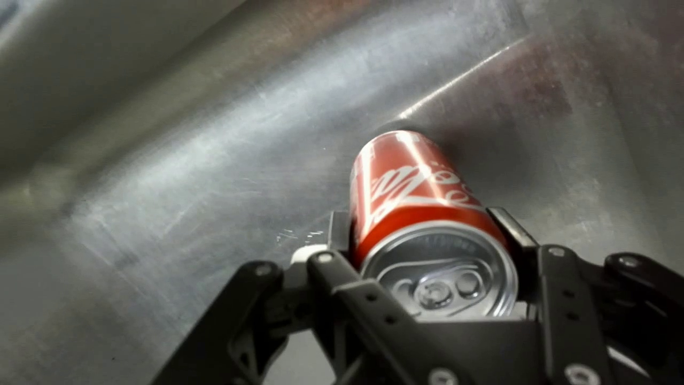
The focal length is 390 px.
[INFO] the point at column 458, row 272 depth (from camera): 134 millimeters
[INFO] farther object (the point at column 345, row 228 | the point at column 581, row 152): the point at column 581, row 152
[INFO] farther of the point at column 64, row 192 and the point at column 565, row 122: the point at column 64, row 192
[INFO] the point at column 568, row 162 depth (from camera): 202 millimeters
[INFO] the point at column 20, row 348 depth estimate: 241 millimeters
[INFO] distance the point at column 565, row 122 to the point at column 20, row 348: 340 millimeters
